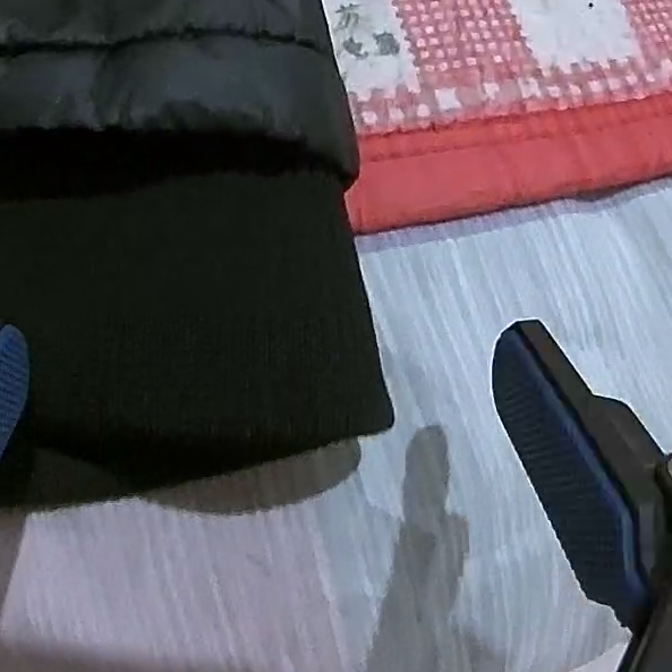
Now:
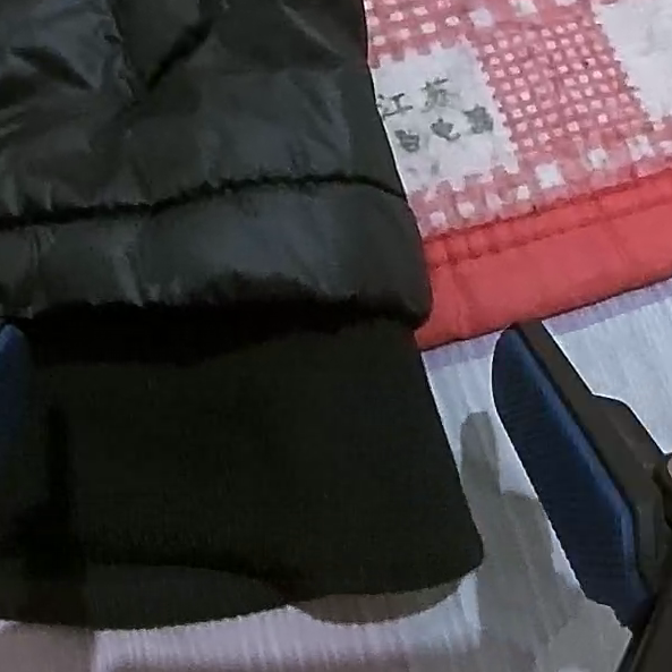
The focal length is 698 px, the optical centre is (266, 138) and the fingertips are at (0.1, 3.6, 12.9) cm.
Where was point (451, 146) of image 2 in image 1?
[360, 62]
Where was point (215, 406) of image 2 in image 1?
[152, 244]
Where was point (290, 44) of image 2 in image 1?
out of view
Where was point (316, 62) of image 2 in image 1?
out of view
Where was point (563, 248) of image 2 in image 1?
[457, 162]
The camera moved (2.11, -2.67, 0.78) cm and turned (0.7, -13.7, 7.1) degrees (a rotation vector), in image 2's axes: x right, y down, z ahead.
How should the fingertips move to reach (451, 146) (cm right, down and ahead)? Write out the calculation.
Match in image 1: (360, 62)
Lens distortion: small
With the camera's turn undone = (360, 62) rotated by (-0.7, 13.7, -7.1) degrees = (528, 44)
Disparity in y = 44 − 146 = -102 px
Pixels from centre = 44 − 138 = -94 px
Depth = (focal length × move down − pixels from centre × move ahead) / disparity = (698 × (-2.67) − (-94) × 0.78) / (-102) = (-1863.66 − (-73.32)) / (-102) = -1790.34 / (-102) = 17.6 cm
Right of the camera ≈ 4.8 cm
Down from the camera ≈ 0.2 cm
Offset = (right, down, depth) − fingertips = (4.8, 0.2, 17.6) − (0.1, 3.6, 12.9) = (4.7, -3.4, 4.7) cm
Between the fingers? no
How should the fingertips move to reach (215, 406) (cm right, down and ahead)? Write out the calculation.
Match in image 1: (152, 244)
Lens distortion: too large to triangulate
Estimated depth ≈ 12.0 cm
Right of the camera ≈ -0.9 cm
Down from the camera ≈ 4.9 cm
Offset = (right, down, depth) − fingertips = (-0.9, 4.9, 12.0) − (0.1, 3.6, 12.9) = (-1.0, 1.3, -0.9) cm
Between the fingers? yes
